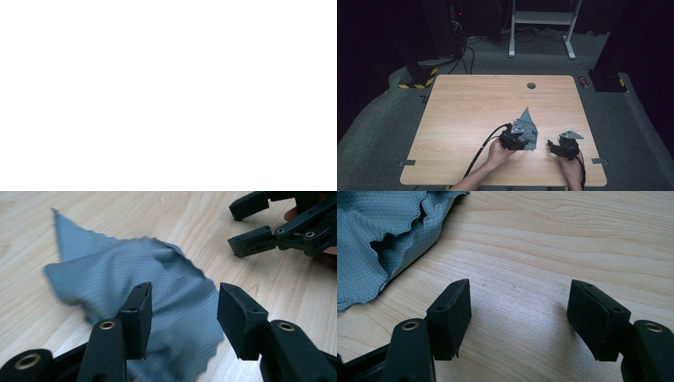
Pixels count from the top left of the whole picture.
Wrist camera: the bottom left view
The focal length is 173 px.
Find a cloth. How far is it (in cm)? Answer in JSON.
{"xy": [118, 270], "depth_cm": 13.9}
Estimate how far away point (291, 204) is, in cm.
24.9
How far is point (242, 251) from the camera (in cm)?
17.5
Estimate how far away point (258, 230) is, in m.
0.158
